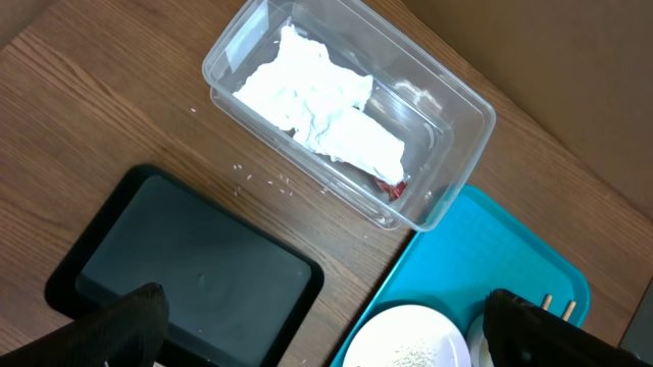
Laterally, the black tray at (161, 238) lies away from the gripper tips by 21.0 cm left.
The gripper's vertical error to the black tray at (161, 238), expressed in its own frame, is 17.1 cm down.
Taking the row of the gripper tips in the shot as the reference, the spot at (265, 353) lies below it.
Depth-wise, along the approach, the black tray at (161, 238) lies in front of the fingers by 27.2 cm.
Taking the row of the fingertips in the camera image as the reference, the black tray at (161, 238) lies above it.
